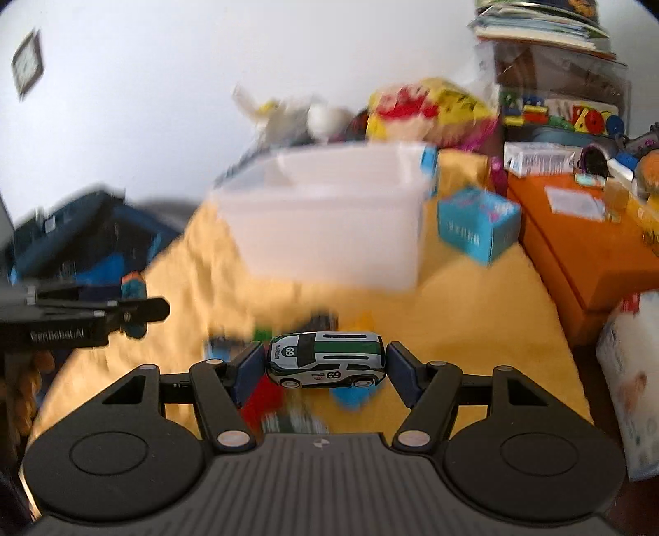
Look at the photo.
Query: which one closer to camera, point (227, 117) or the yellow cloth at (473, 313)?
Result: The yellow cloth at (473, 313).
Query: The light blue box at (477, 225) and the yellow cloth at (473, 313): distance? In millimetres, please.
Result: 126 millimetres.
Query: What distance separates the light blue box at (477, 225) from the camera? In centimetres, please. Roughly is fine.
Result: 36 centimetres.
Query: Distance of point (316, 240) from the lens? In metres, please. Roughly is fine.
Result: 0.34 metres.
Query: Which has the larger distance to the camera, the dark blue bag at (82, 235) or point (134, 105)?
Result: Point (134, 105).
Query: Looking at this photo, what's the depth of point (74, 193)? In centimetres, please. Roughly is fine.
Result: 106 centimetres.
